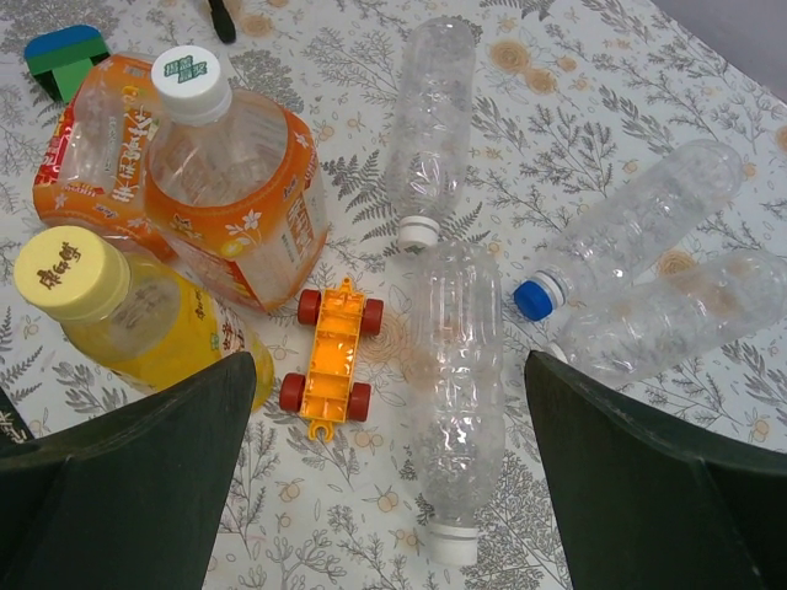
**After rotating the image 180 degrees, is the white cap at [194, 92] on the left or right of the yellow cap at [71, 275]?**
left

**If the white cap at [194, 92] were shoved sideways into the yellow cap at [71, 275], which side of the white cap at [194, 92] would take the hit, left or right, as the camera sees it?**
left

